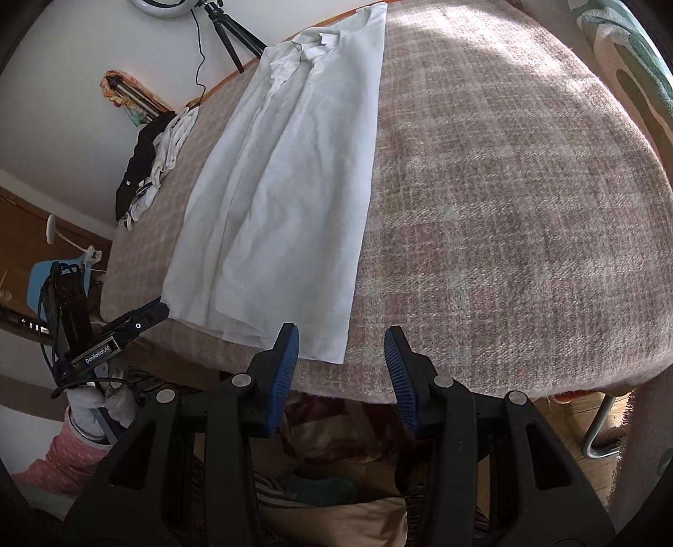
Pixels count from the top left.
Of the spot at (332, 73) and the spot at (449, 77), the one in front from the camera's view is the spot at (449, 77).
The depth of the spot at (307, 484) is 16.6 inches.
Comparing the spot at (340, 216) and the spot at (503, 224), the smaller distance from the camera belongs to the spot at (503, 224).
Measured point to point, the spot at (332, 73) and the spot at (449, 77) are 5.4 inches apart.
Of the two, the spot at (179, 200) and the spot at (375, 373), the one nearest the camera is the spot at (375, 373).
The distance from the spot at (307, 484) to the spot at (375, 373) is 20.4 inches.
